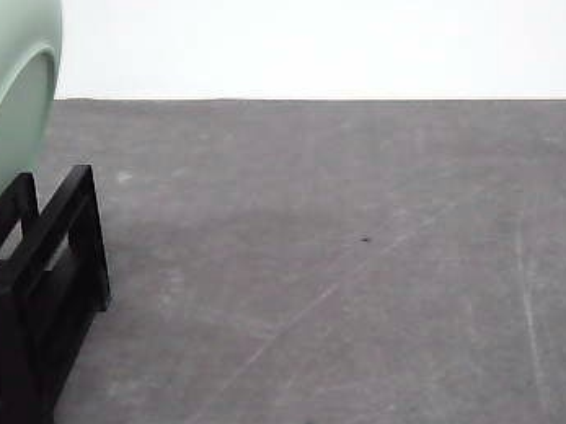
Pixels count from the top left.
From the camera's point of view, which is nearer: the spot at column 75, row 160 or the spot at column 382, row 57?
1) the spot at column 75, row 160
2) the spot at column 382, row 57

1)

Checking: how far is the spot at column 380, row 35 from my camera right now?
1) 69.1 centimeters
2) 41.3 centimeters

1)

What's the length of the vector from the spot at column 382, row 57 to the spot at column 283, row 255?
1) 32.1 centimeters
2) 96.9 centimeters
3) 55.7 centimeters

1)

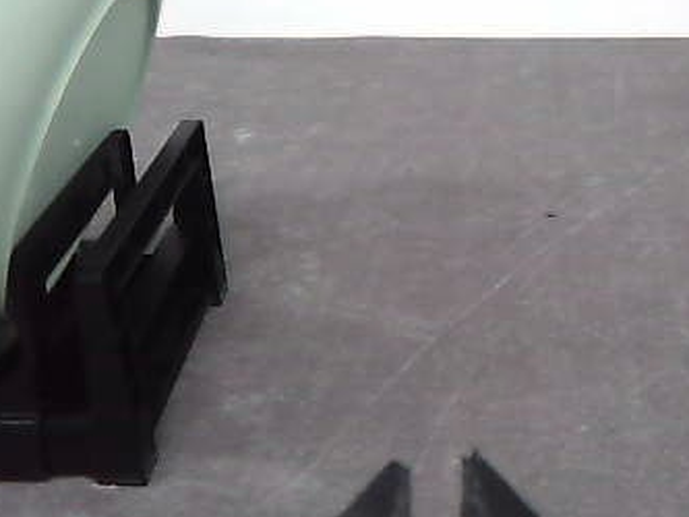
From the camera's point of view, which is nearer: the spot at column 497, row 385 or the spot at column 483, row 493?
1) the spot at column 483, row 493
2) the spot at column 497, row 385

1)

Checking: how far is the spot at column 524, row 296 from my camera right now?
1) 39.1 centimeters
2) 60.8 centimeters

1)

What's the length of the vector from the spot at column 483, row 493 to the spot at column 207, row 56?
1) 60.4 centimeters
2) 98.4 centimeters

1)

